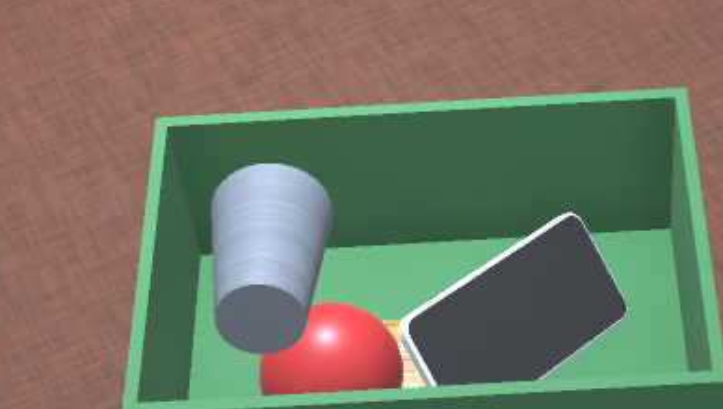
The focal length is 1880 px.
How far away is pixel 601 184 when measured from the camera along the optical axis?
1.10 metres

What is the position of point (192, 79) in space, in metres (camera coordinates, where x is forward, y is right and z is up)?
(1.259, -0.112, 0.083)

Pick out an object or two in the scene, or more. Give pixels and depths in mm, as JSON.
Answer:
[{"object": "cup", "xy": [266, 255], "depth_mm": 993}, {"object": "phone", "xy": [517, 311], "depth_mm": 1048}]

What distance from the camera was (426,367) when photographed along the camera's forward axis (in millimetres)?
1008

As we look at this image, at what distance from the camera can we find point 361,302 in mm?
1121

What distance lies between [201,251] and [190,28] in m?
0.20

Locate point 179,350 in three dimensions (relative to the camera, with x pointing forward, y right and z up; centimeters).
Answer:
(106.9, -10.2, -8.2)

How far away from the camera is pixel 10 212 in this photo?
1.20 meters

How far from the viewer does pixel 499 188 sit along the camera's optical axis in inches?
43.53

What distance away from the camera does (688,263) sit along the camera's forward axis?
1022mm

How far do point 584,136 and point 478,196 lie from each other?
0.259ft

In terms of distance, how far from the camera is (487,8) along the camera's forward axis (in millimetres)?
1275

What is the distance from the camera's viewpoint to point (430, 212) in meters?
1.12
